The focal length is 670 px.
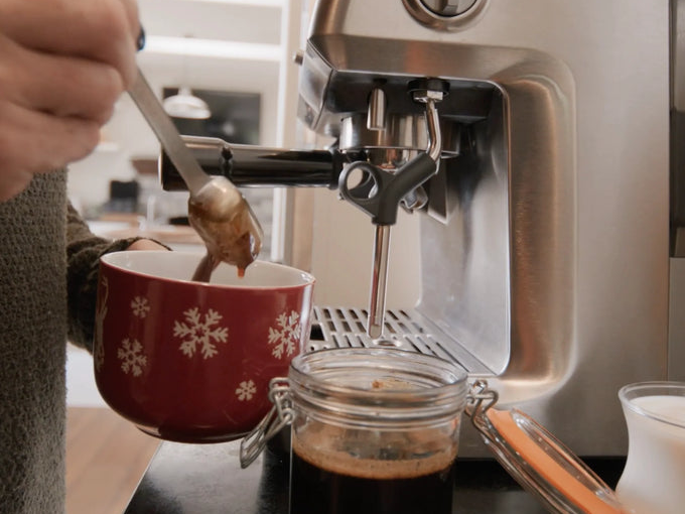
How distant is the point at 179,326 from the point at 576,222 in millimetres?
295

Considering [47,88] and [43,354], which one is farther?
[43,354]

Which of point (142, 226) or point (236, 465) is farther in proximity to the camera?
point (142, 226)

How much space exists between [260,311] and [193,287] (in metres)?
0.04

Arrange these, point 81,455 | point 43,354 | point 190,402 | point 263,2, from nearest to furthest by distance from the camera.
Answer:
point 190,402, point 43,354, point 81,455, point 263,2

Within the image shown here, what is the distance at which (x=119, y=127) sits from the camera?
5455mm

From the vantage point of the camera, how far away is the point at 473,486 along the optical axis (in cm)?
44

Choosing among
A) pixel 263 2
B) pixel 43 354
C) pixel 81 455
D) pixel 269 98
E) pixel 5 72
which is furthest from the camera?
pixel 269 98

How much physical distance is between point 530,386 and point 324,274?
716 millimetres

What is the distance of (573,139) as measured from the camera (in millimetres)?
489

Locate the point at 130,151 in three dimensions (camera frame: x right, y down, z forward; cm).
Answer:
(-172, -85, 543)

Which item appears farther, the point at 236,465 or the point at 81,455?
the point at 81,455

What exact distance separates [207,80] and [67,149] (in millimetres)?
5558

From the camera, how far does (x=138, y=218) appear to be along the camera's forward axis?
181 inches

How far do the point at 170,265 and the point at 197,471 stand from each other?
0.49 ft

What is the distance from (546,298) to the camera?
1.60ft

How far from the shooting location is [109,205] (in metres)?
5.21

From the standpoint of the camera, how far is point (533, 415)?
48 centimetres

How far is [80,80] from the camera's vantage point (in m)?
0.24

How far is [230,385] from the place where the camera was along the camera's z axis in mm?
372

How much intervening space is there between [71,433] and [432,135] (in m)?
1.67

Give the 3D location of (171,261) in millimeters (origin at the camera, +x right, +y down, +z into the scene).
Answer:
(-127, 3, 498)

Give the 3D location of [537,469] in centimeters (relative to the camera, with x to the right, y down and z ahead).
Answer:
(10, 11, 35)
